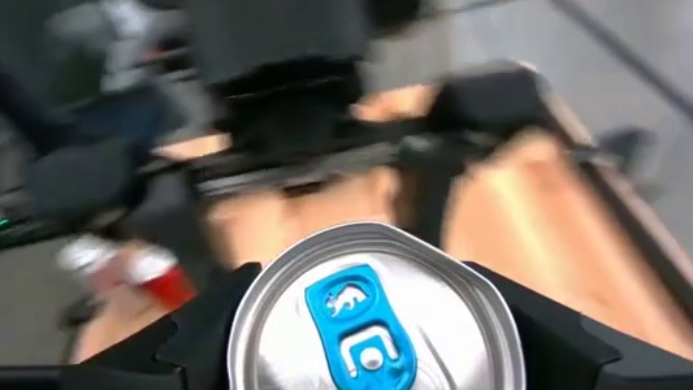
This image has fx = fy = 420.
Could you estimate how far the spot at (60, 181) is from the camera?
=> 13.3 cm
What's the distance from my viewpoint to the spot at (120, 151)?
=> 14.1 cm
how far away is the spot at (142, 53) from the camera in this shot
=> 100.8 cm
